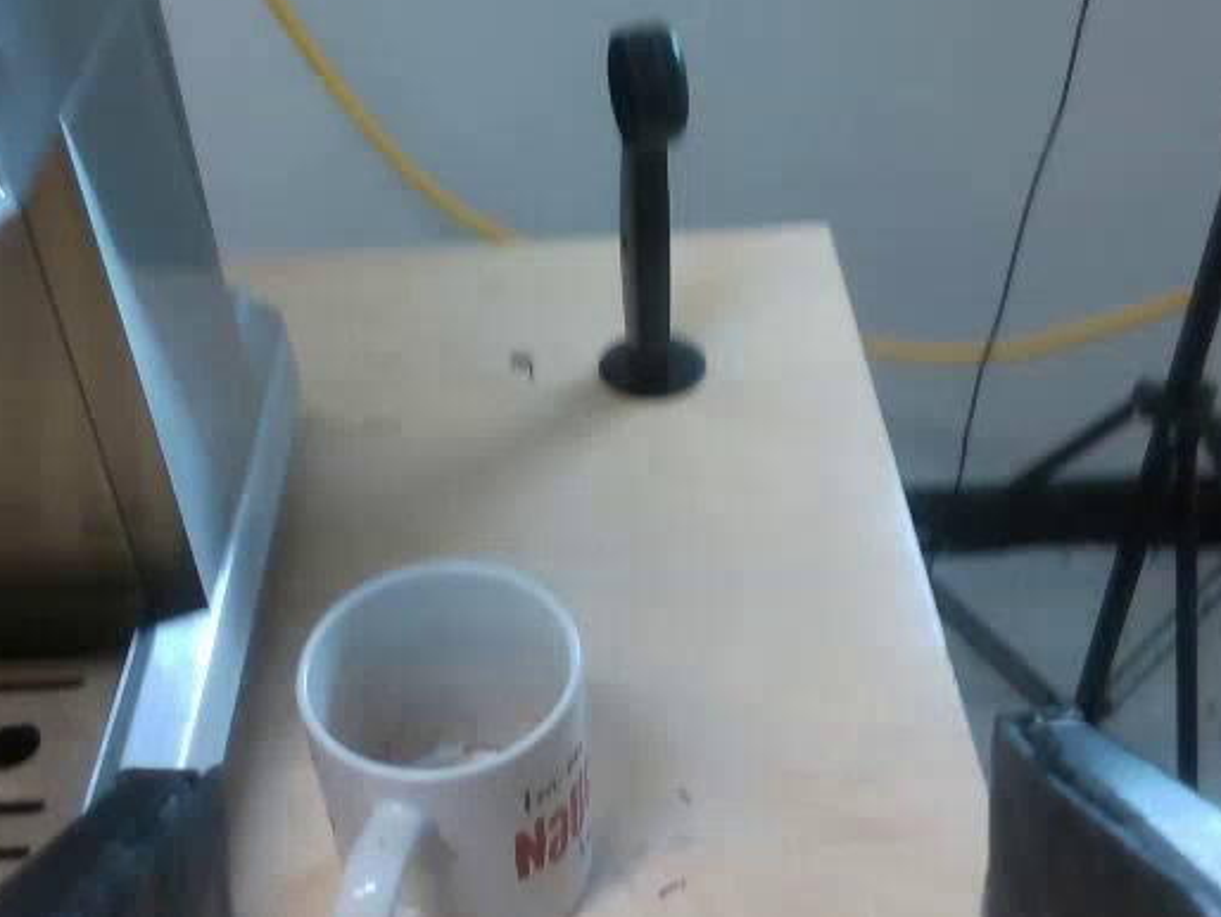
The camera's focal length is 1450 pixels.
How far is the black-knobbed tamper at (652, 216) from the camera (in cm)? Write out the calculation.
Actual span ≈ 16.7 cm
Opposite edges: (652, 24), (652, 397)
Span in the image = 397 − 24 = 373 px
Depth = focal length × actual span / span in the image = 1450 × 16.7 / 373 = 64.9 cm
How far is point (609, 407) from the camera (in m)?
0.656
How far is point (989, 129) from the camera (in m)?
1.221
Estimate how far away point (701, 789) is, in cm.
49.6
